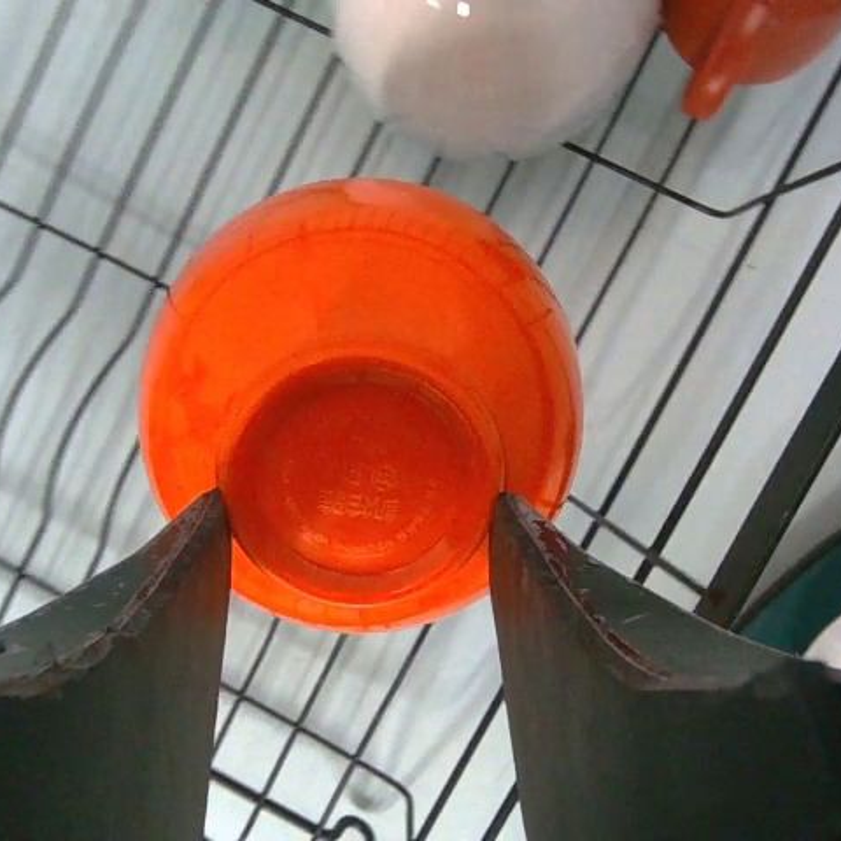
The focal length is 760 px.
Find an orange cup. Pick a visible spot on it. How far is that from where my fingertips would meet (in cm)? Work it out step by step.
Where the fingertips would meet: pixel (361, 512), depth ~ 14.9 cm
Orange cup: pixel (361, 375), depth ~ 13.2 cm
Forward = object depth - fingertip depth = 13.2 - 14.9 = -1.7 cm
Right of the fingertips ~ 0.0 cm
Down from the fingertips ~ -2.6 cm
Distance = sqrt(forward**2 + right**2 + down**2) = sqrt((-1.7)**2 + 0.0**2 + (-2.6)**2) = 3.1 cm
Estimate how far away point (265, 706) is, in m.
0.326
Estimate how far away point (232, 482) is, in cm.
13.5
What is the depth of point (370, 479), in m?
0.136
